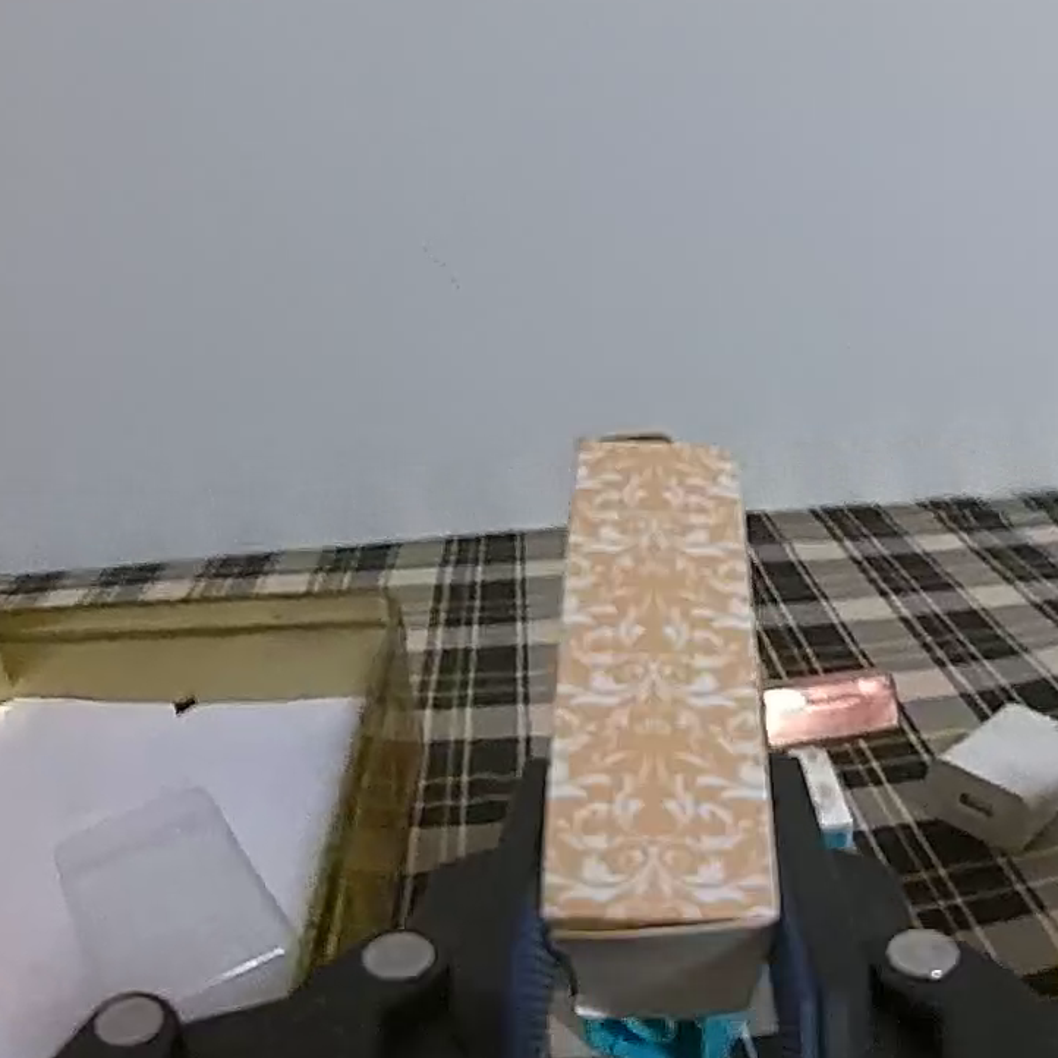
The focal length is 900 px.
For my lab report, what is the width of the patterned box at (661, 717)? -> About 2.4 cm.
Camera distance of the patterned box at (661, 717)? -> About 10.2 cm.
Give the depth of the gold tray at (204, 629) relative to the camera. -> About 29.8 cm.
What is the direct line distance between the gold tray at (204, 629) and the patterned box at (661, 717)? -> About 25.8 cm.
